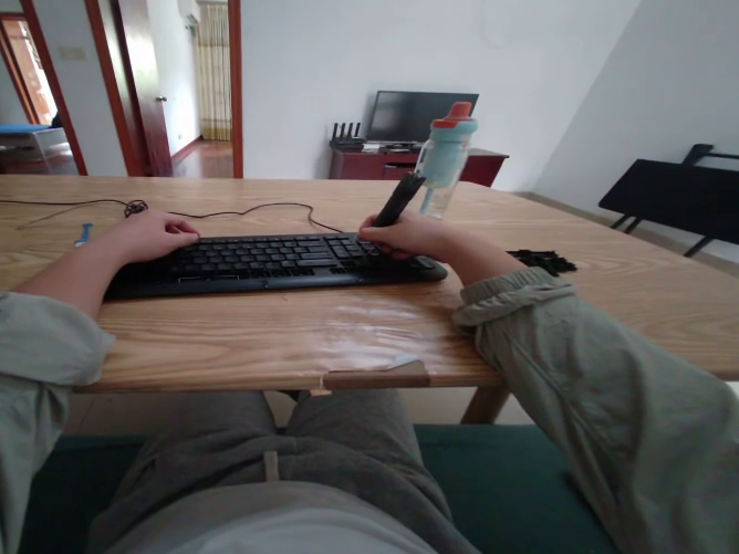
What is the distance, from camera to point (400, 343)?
34.1cm

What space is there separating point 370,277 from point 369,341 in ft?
0.416

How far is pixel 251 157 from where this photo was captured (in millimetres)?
2344

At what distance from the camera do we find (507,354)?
315mm

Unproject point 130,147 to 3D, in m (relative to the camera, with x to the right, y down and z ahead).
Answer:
(-1.773, -1.301, 2.127)

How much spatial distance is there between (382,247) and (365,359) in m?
0.201

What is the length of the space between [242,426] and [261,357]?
10.73 inches

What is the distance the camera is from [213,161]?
193.36 inches

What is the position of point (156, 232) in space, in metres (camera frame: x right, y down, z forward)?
(-0.222, -0.062, 0.315)

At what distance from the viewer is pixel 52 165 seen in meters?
3.632

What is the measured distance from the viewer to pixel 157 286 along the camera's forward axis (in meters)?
0.329

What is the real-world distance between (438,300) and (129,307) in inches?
13.10

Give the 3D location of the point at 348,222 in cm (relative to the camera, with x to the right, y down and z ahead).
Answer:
(-3.9, -13.0, 62.0)

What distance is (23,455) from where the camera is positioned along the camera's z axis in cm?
16.4

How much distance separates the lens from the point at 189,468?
0.367 m

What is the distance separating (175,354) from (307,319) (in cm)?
13.1

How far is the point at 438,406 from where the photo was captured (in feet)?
2.764
